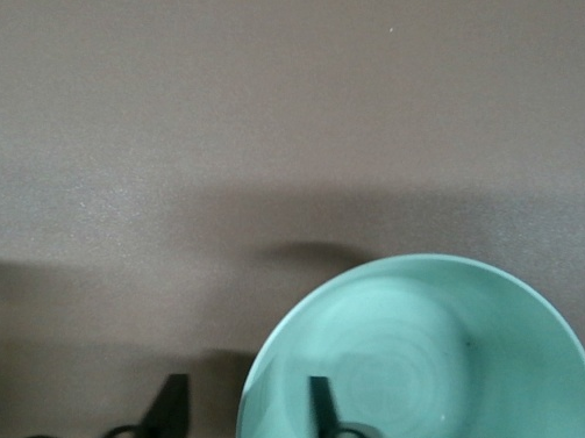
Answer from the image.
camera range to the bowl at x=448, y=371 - 0.190 m
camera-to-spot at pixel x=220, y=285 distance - 0.185 m
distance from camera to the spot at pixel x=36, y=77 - 0.180 m
